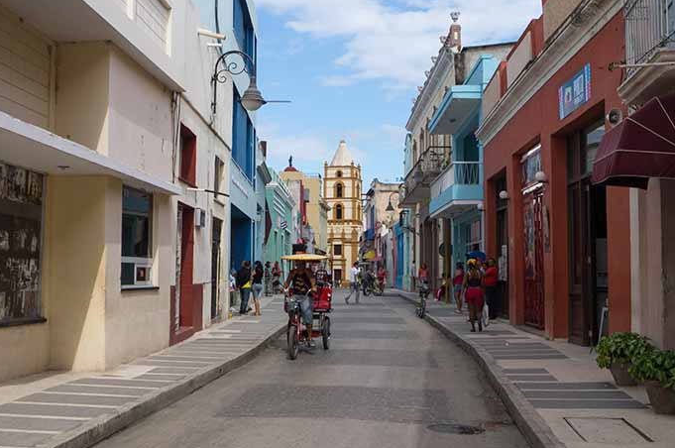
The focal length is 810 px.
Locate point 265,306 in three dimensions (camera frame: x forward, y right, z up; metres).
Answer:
(29.48, -2.66, -3.03)

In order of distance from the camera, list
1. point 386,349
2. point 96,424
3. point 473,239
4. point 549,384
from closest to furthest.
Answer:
point 96,424, point 549,384, point 386,349, point 473,239

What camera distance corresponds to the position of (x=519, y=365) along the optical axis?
40.3ft

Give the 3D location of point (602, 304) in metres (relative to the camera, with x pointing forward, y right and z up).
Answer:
(14.37, 4.64, -1.42)

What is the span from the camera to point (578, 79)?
14.3 m

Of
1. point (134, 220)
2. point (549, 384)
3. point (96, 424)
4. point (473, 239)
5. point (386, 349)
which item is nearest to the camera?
point (96, 424)

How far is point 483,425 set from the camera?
8.61 metres

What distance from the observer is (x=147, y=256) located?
13.7 metres

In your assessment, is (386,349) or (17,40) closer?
(17,40)

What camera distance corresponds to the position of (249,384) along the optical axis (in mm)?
11508

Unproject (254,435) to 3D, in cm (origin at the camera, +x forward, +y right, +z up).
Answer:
(782, -81, -206)

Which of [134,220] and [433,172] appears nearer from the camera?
[134,220]

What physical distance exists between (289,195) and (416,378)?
43629mm

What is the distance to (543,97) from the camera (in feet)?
55.5

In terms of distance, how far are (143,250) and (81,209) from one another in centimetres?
226

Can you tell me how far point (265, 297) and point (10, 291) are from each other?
26493mm

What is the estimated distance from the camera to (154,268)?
1403cm

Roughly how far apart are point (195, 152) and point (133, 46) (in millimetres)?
5788

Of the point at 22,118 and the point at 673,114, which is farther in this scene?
the point at 22,118

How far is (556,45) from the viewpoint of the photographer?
1523cm

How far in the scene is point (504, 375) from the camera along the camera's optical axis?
36.9 feet

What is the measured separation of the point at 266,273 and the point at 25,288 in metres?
27.0

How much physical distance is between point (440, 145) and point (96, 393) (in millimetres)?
27955
